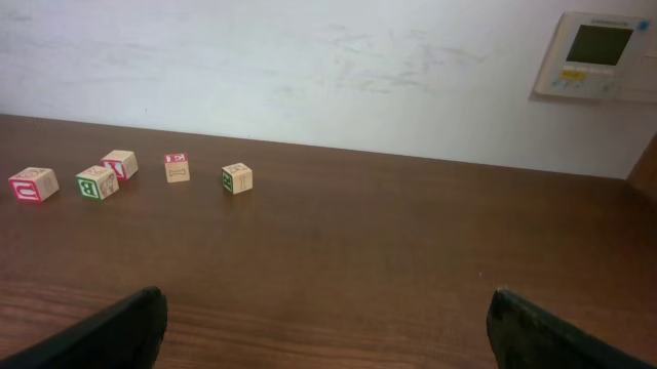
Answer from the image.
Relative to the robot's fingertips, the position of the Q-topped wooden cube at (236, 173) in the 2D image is higher.
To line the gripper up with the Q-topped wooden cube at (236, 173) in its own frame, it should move 4.8 in left and 4.0 in down.
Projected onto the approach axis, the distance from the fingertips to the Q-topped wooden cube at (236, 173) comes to 13.3 in.
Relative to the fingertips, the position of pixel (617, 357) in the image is lower.
